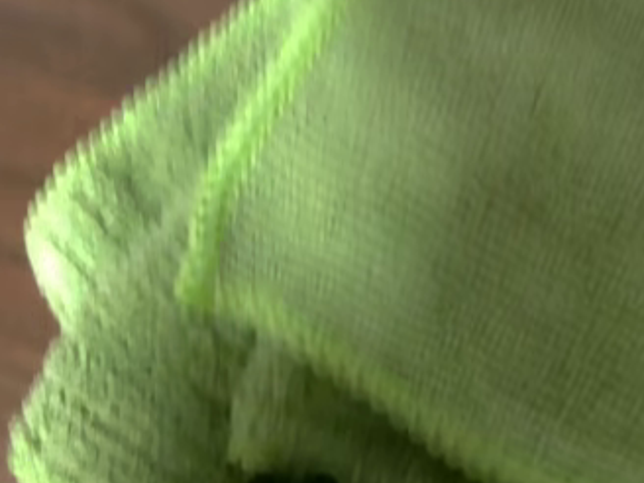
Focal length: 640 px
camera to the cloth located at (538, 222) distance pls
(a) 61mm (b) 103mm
(b) 103mm
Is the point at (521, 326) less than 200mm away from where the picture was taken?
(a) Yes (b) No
(a) Yes
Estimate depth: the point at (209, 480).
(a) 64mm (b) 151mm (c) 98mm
(c) 98mm
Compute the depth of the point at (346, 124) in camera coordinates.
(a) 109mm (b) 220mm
(a) 109mm
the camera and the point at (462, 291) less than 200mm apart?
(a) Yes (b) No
(a) Yes
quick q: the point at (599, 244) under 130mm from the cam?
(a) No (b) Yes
(b) Yes
